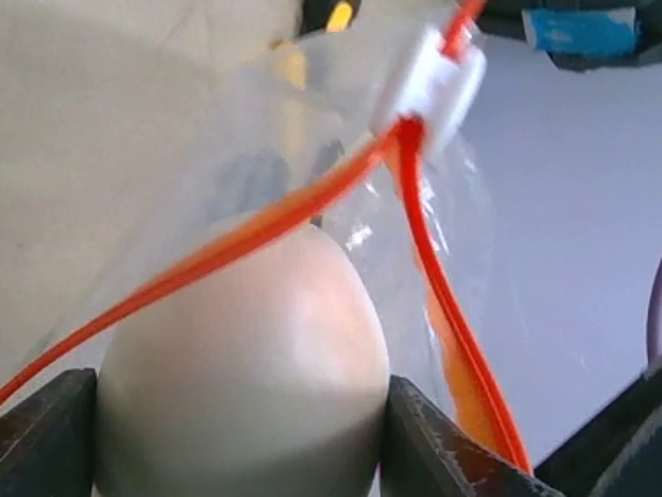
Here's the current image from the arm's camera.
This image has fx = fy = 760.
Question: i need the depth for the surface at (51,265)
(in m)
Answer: 0.306 m

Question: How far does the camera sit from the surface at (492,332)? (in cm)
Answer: 83.4 cm

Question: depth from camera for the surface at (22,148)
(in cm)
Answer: 27.6 cm

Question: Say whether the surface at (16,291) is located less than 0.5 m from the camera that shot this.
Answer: yes

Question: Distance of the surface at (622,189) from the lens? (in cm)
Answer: 78.4 cm

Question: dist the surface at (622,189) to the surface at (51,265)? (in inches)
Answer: 24.8 in

